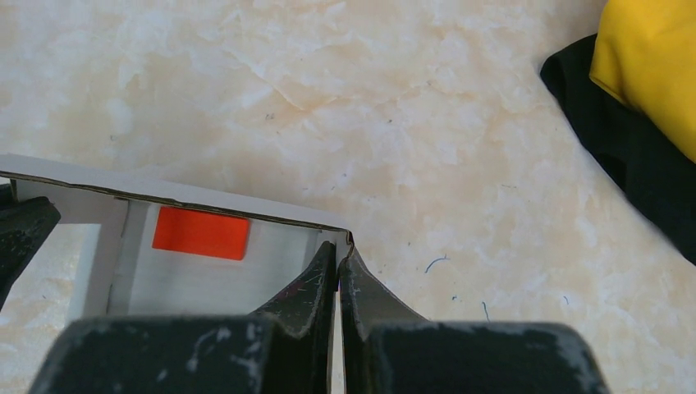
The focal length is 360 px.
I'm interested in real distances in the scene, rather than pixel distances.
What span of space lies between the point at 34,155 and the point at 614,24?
404 mm

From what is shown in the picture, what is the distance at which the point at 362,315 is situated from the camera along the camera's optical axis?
2.93 inches

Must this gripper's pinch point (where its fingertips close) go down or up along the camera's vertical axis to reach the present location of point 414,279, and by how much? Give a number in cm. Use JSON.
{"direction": "down", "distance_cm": 3.5}

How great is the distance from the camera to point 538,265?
266 mm

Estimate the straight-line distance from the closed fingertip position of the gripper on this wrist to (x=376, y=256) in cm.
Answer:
10.0

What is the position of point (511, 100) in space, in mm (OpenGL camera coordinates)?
(133, 80, -287)

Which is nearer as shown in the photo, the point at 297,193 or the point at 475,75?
the point at 297,193

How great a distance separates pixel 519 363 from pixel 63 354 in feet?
0.133

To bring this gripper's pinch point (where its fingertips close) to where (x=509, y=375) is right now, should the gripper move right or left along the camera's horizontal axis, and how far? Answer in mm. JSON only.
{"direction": "right", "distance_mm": 18}

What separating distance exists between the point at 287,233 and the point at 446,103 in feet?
0.515

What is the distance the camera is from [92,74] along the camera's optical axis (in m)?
0.231

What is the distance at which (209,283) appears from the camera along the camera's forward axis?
8.79 inches

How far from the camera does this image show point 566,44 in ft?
1.007

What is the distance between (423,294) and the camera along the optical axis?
0.246 meters

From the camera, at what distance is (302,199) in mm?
242

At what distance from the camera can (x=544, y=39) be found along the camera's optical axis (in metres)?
0.304

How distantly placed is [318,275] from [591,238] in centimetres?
26.7

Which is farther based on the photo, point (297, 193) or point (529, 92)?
point (529, 92)

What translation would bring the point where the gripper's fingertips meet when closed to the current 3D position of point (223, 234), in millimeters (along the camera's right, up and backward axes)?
(-73, -1, -69)

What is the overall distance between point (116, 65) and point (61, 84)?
0.035m

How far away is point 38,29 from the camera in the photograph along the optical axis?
0.755 feet

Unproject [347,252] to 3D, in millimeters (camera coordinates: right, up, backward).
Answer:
(0, -19, -126)

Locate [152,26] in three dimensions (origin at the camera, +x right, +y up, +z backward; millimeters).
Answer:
(-136, 120, -244)

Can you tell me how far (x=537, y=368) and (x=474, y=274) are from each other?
0.786 ft

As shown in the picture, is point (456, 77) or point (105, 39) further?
point (456, 77)
